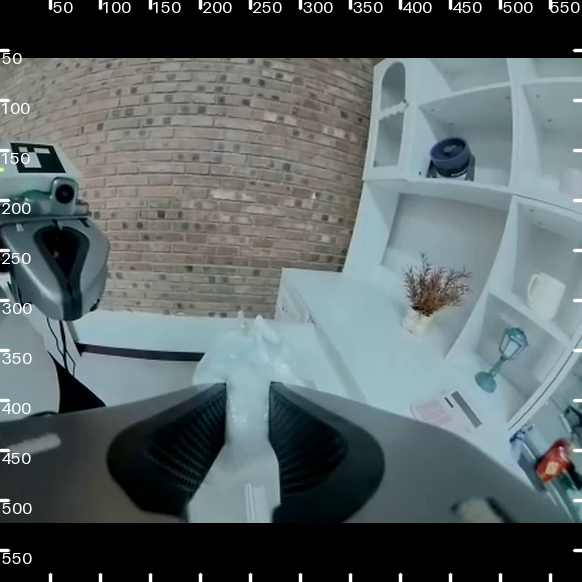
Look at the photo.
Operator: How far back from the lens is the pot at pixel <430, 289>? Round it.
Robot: 0.59 meters
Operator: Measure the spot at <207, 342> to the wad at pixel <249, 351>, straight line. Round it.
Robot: 1.30 meters
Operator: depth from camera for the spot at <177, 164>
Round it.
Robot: 0.77 meters
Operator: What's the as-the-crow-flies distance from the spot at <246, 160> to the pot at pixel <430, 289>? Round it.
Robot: 0.97 meters
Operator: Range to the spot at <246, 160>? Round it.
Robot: 0.87 meters
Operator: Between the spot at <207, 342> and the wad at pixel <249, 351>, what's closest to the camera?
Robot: the wad at pixel <249, 351>
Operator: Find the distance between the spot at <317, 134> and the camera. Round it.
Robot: 0.91 meters
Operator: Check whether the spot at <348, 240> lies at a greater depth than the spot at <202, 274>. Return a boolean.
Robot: true
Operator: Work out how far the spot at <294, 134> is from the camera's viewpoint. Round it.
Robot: 0.88 meters
